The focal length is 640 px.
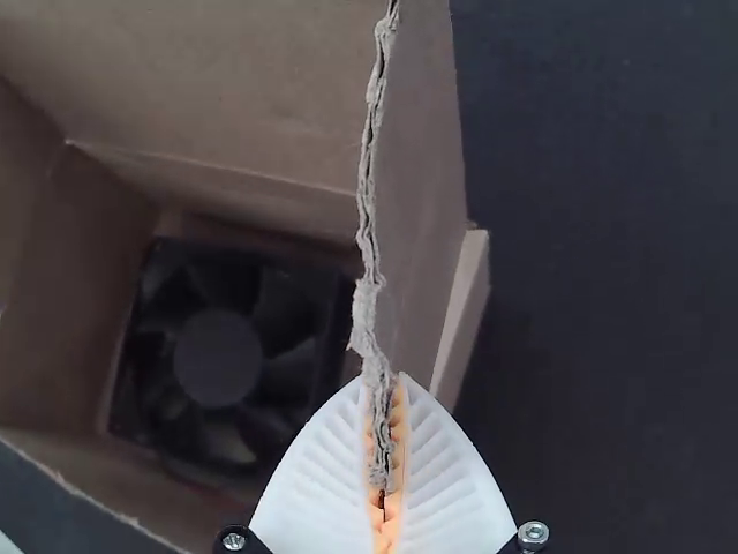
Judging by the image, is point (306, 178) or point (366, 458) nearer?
point (366, 458)

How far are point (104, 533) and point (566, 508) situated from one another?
0.823ft

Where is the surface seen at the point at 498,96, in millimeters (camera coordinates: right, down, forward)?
(54, -87, 270)

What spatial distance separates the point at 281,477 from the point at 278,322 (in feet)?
0.49

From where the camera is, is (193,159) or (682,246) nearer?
(193,159)

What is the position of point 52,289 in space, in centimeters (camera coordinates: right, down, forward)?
(-14.2, -0.1, 24.3)

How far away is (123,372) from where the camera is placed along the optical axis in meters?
0.29

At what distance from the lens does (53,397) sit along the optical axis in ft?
0.84

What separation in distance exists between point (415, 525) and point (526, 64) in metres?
0.22

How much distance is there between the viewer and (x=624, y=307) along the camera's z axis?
9.92 inches

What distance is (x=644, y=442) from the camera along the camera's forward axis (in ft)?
0.81

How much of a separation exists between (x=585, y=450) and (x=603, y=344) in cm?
4.6

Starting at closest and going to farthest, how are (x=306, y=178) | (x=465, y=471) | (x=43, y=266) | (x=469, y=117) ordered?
(x=465, y=471)
(x=306, y=178)
(x=43, y=266)
(x=469, y=117)

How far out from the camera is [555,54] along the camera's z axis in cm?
26.5

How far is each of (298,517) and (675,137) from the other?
0.761 feet

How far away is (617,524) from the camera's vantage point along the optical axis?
246 millimetres

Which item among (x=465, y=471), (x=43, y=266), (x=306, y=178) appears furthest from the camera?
(x=43, y=266)

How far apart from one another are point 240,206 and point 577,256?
14.3 centimetres

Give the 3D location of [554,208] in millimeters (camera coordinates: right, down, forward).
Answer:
(75, -35, 262)

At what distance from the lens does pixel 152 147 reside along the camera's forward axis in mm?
220

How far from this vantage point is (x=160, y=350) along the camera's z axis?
279mm

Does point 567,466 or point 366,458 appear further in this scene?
point 567,466

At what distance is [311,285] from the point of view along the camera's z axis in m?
0.26
